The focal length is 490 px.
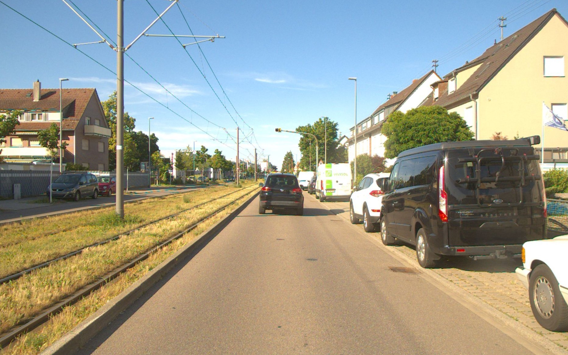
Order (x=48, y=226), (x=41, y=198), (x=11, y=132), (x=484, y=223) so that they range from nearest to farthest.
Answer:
(x=484, y=223)
(x=48, y=226)
(x=11, y=132)
(x=41, y=198)

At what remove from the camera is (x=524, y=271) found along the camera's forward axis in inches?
220

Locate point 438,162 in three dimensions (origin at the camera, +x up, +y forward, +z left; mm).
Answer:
(239, 8243, -2598)

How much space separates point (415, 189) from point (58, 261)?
6.62 meters

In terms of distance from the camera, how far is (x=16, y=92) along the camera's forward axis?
61894 millimetres

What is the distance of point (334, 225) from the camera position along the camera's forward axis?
16239mm

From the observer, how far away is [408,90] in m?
60.9

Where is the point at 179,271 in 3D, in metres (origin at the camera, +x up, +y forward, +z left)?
(-1.43, 7.89, 1.68)

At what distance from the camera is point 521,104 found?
2938 cm

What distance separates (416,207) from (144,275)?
481 centimetres

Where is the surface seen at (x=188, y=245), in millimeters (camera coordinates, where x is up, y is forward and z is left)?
(-1390, 10603, 2060)

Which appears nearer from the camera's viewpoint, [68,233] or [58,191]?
[68,233]

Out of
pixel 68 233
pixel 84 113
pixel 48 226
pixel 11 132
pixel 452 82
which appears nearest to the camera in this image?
pixel 68 233

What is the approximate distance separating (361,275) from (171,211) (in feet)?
48.3

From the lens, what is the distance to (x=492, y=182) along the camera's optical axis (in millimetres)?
7278

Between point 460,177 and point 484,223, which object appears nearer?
point 484,223

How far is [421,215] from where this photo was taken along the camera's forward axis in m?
8.64

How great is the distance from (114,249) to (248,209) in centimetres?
1233

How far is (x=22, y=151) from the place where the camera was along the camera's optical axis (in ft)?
183

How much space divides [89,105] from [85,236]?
53.0 meters

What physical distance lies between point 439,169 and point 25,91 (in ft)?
214

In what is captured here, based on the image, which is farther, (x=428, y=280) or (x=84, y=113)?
(x=84, y=113)

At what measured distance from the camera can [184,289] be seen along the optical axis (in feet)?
21.8
